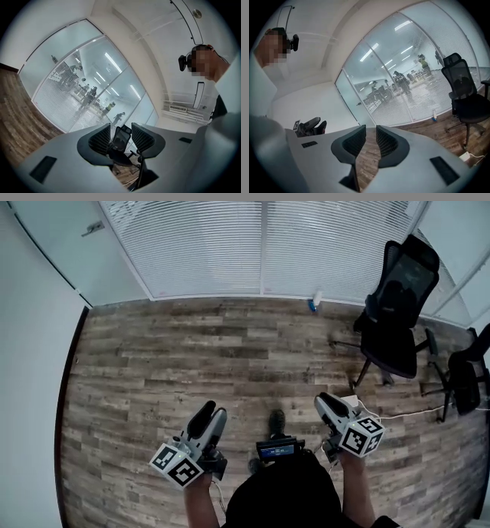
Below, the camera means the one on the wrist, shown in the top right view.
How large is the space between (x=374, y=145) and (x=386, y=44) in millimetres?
2016

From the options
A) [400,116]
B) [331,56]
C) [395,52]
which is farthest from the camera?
[331,56]

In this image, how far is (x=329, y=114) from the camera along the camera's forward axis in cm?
161.3

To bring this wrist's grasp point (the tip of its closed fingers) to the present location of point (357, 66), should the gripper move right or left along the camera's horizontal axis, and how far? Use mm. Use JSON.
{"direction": "left", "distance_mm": 303}

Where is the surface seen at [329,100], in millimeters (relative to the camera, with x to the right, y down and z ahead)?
(-1428, 155, 1748)

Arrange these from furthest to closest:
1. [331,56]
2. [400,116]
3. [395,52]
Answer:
[331,56]
[400,116]
[395,52]

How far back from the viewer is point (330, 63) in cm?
169.9

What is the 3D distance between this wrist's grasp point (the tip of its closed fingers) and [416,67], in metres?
1.078

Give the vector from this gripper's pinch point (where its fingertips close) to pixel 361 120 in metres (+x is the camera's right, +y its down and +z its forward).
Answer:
(-0.280, 0.782, 1.772)

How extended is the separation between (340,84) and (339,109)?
0.889 m

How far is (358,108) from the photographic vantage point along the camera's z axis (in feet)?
5.649

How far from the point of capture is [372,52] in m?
0.957

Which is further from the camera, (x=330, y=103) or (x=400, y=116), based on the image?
(x=330, y=103)

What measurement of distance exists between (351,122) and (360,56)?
210.4 cm

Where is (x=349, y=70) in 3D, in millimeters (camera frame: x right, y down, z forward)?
(-550, -695, 1387)

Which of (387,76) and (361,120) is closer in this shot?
(387,76)

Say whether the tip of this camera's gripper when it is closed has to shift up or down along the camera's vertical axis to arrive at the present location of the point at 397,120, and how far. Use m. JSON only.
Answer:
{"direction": "down", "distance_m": 0.513}

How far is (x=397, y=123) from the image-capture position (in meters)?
1.218

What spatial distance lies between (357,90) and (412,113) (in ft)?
4.502

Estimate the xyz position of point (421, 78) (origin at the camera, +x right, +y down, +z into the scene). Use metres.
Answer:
(0.819, -0.294, 0.712)

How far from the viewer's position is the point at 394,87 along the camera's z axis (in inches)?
39.19

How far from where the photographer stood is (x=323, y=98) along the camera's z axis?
1.646 metres

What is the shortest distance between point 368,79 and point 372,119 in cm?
110.8

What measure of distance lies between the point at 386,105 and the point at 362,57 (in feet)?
3.833

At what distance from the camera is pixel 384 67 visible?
3.152ft

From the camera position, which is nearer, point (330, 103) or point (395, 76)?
point (395, 76)

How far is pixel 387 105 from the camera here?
1.198 m
